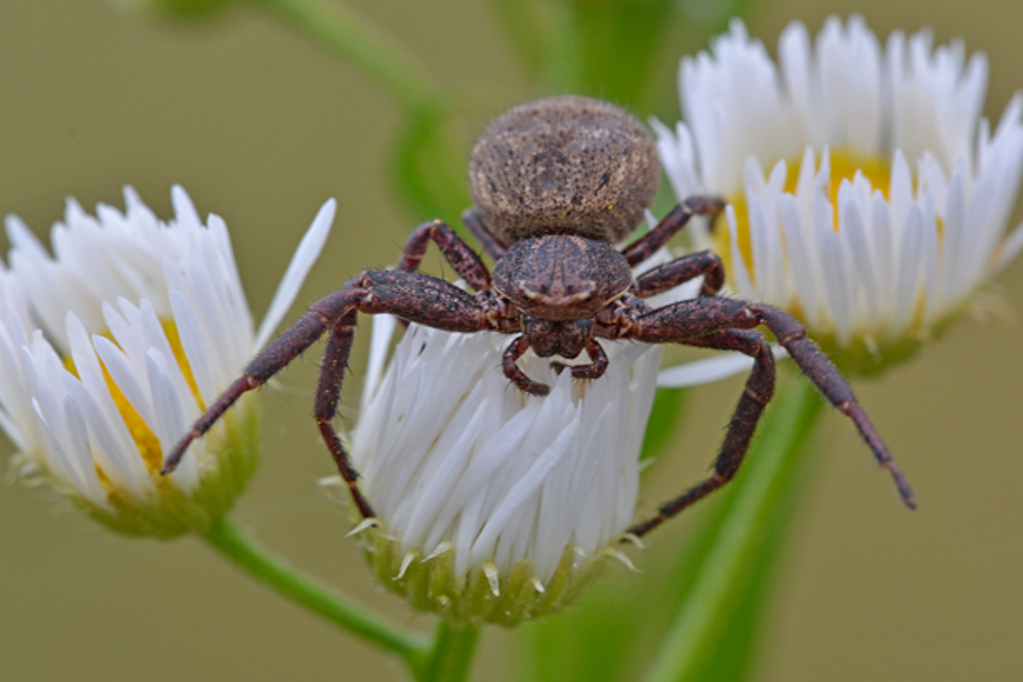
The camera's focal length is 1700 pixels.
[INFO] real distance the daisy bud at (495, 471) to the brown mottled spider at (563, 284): 0.6 centimetres
